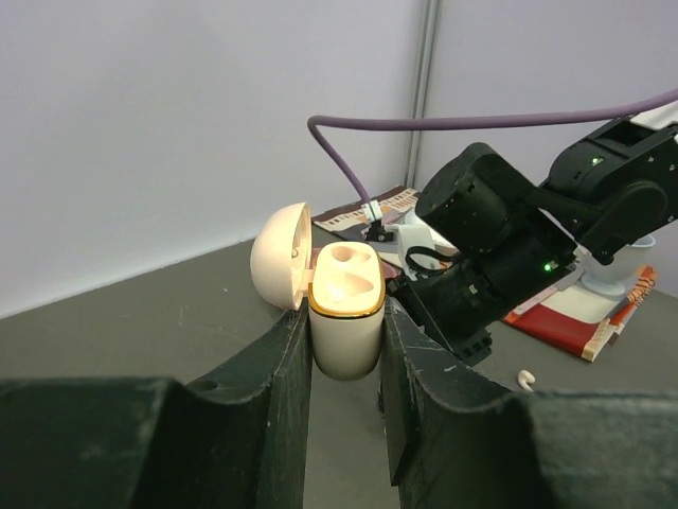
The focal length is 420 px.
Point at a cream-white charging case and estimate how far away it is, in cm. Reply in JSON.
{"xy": [344, 286], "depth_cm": 12.1}
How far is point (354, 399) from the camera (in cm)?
45.0
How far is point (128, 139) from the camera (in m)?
0.582
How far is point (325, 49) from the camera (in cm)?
75.0
